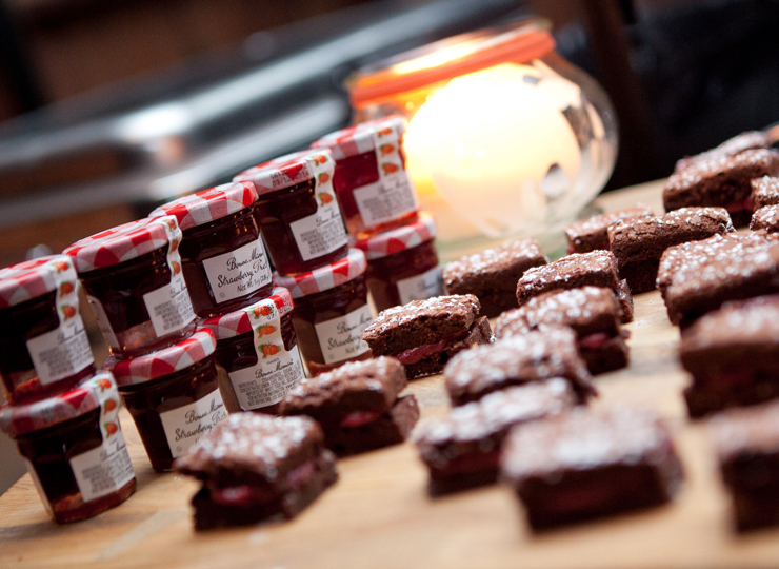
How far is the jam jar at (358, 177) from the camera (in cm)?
91.2
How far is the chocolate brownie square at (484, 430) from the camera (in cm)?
77.3
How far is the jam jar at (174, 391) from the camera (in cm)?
83.8
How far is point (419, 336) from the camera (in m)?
0.868
